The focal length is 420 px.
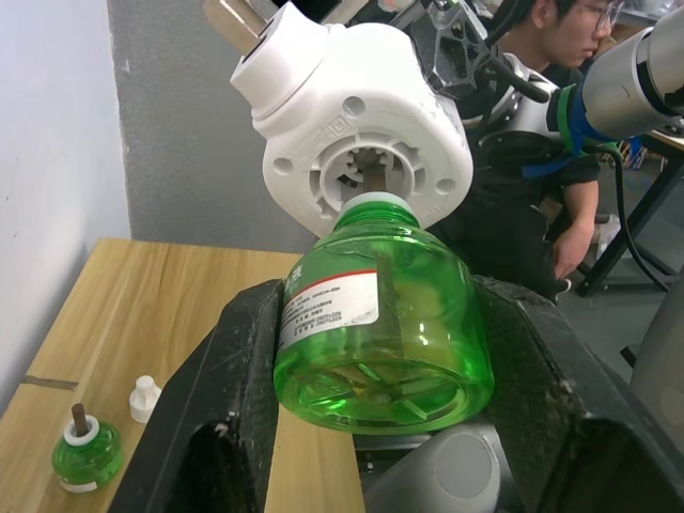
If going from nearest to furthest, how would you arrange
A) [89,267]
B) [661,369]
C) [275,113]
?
[275,113] < [661,369] < [89,267]

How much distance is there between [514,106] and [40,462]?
451 millimetres

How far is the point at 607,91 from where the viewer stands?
0.898 feet

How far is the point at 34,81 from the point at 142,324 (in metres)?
0.243

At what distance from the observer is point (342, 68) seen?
10.4cm

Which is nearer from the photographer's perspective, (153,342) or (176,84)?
(153,342)

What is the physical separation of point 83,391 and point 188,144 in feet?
1.417

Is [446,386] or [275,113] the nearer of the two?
[446,386]

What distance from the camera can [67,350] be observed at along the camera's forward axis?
0.399 m

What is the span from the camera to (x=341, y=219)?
0.105m

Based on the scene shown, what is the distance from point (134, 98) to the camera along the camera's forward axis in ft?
2.061

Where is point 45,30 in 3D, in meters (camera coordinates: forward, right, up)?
(0.391, -0.270, 0.201)

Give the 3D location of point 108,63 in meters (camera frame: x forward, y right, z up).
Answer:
(0.565, -0.307, 0.248)

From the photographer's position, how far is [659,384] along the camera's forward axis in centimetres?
23.7

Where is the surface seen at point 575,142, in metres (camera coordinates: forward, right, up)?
(0.309, 0.172, 0.078)

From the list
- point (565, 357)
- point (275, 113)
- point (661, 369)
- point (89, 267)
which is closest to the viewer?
point (565, 357)

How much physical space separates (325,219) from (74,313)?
1.368ft

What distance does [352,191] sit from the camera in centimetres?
12.4

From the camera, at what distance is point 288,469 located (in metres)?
0.336

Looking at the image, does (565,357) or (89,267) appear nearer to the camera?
(565,357)

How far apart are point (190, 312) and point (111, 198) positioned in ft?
0.860

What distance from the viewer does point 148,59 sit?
23.83 inches

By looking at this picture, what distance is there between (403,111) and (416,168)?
0.018 metres
